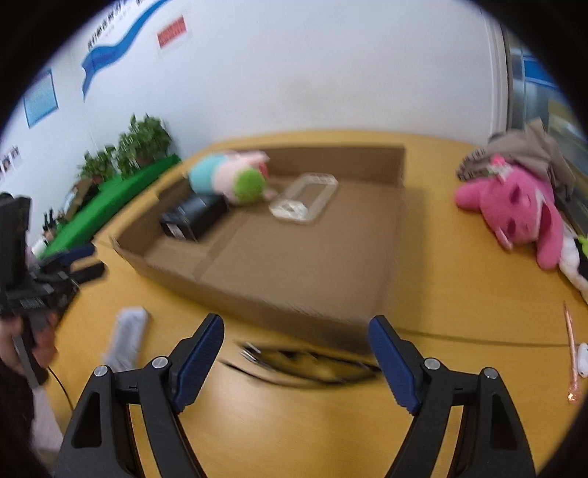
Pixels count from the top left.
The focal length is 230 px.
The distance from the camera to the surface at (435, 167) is 0.450 metres.
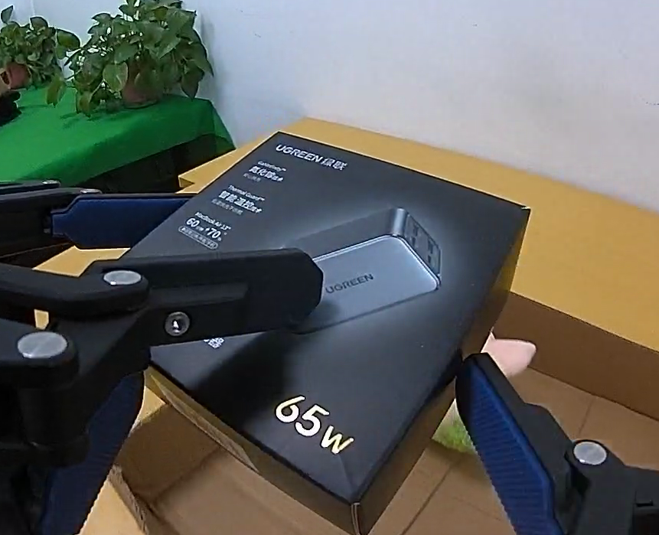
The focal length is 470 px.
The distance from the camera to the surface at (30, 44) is 1.598 metres.
